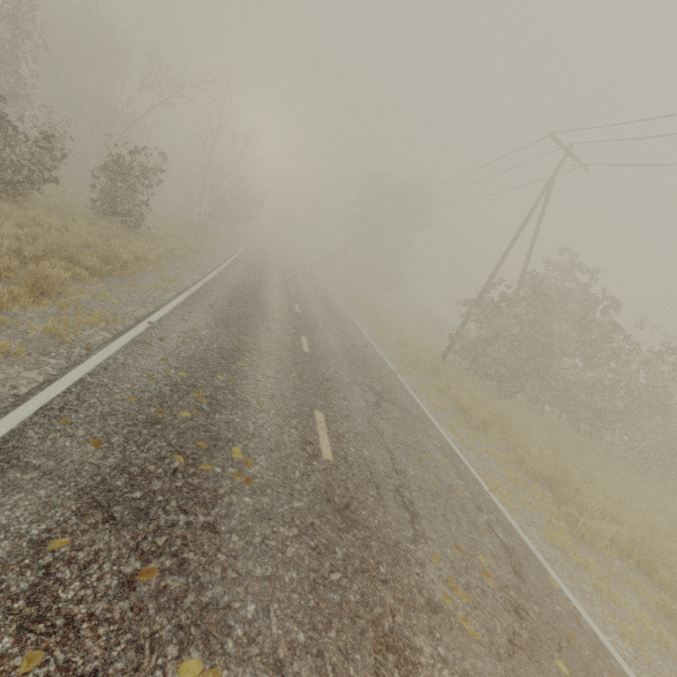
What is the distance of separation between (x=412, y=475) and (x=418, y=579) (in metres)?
2.25

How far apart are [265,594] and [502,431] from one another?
444 inches

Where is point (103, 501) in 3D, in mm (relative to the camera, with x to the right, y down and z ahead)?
(-2111, 1465, 3344)

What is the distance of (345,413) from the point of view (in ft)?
24.2

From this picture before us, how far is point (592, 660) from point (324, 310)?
15321mm

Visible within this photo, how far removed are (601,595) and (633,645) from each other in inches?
29.2

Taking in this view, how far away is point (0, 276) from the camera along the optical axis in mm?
7239

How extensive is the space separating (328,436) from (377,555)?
7.56ft

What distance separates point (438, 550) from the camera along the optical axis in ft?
15.1

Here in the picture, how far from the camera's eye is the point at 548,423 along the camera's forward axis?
1655cm

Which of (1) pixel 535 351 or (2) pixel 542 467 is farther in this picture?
(1) pixel 535 351

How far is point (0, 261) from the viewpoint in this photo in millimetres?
7179

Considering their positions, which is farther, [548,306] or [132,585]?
[548,306]

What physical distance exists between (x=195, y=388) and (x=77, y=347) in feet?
6.44

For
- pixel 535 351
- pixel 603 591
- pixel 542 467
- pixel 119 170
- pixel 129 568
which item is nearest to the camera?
pixel 129 568

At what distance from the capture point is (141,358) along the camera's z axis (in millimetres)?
6160

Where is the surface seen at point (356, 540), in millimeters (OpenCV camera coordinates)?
(211, 2284, 4137)

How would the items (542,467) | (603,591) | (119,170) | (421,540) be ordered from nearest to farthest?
(421,540), (603,591), (542,467), (119,170)

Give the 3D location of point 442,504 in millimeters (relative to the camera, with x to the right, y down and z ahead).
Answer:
(1635, 2617, 5736)

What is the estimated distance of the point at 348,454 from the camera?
587 cm

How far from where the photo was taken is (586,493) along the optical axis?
8714 millimetres

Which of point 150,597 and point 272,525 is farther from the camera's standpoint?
point 272,525

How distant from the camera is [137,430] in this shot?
14.5 ft
